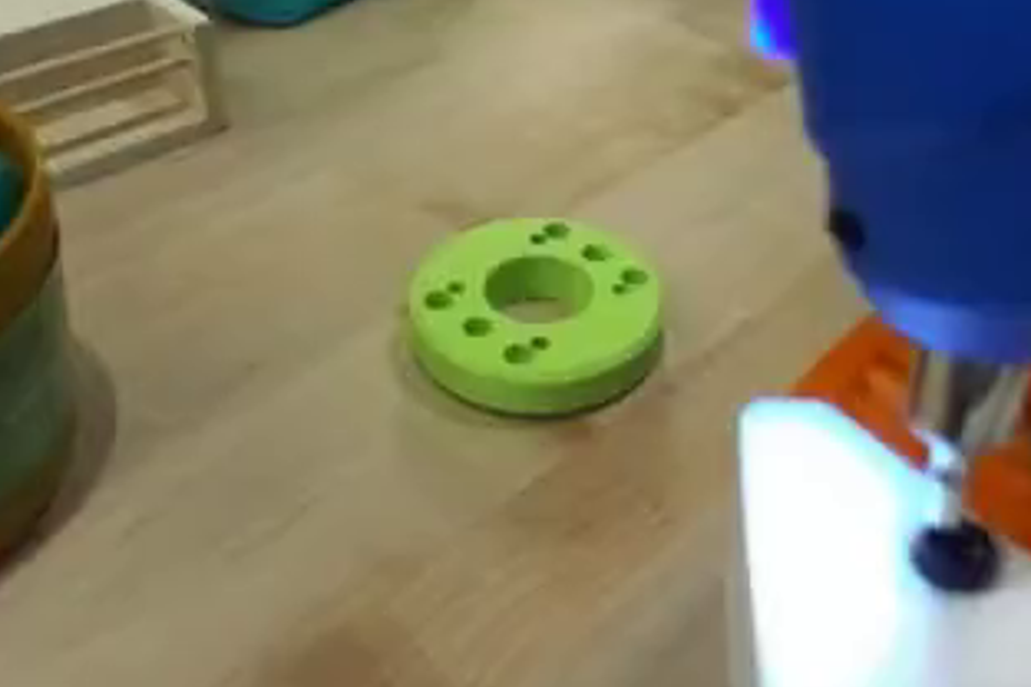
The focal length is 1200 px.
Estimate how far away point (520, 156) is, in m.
0.52
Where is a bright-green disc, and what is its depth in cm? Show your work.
Position in the image: (533, 305)
Endpoints: (411, 317), (662, 317)
Size in the image = 662 − 411 = 251 px
Physical size ≈ 8.4 cm
Distance = focal length × physical size ÷ size in the image = 1200 × 8.4 ÷ 251 = 40.2 cm
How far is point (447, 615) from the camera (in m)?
0.33
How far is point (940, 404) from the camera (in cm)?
11.1
